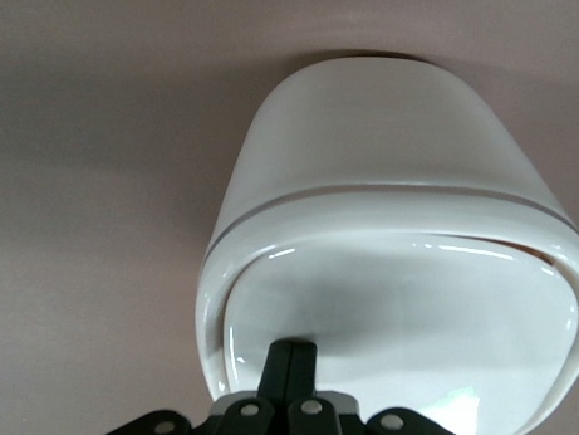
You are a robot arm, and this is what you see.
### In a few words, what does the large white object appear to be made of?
Glossy plastic

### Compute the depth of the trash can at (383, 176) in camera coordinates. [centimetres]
Approximately 13.8 cm

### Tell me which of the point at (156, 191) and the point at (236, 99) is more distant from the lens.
The point at (156, 191)

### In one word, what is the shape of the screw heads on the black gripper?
Round

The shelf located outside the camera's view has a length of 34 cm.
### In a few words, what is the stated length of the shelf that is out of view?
34 cm

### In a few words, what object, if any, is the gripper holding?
Nothing appears to be held

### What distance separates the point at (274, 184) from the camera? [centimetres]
Approximately 14.8 cm

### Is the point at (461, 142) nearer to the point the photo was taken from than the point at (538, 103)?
Yes

